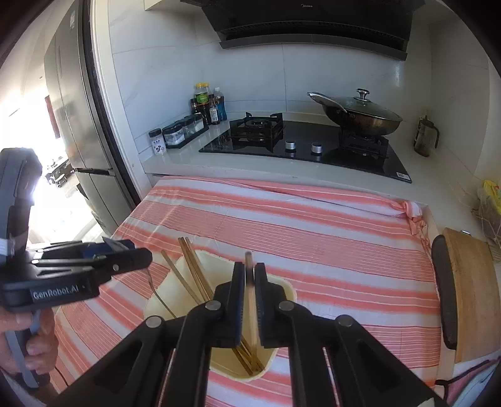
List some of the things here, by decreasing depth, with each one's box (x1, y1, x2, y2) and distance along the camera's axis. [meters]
sauce bottle: [209, 96, 220, 125]; 0.942 m
spice jar: [193, 113, 204, 132]; 0.850 m
spice jar: [184, 115, 197, 136]; 0.786 m
spice jar: [162, 122, 185, 146]; 0.717 m
black gas stove: [199, 113, 412, 183]; 0.696 m
spice jar: [148, 128, 166, 155]; 0.677 m
striped tablecloth: [51, 176, 441, 407]; 0.348 m

